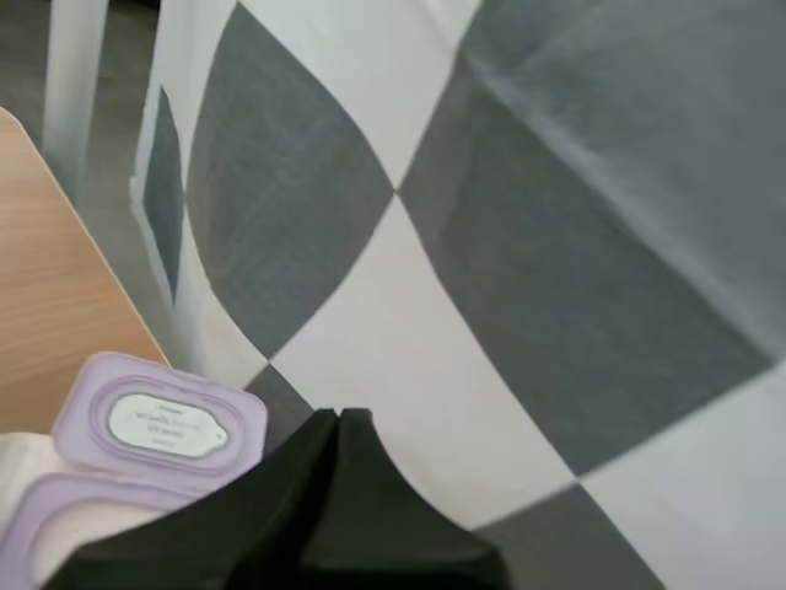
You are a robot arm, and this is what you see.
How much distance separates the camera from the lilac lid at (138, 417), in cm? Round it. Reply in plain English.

The camera sees the lilac lid at (138, 417) at a depth of 26 cm.

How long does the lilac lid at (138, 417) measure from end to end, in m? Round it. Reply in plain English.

The longest side of the lilac lid at (138, 417) is approximately 0.11 m.

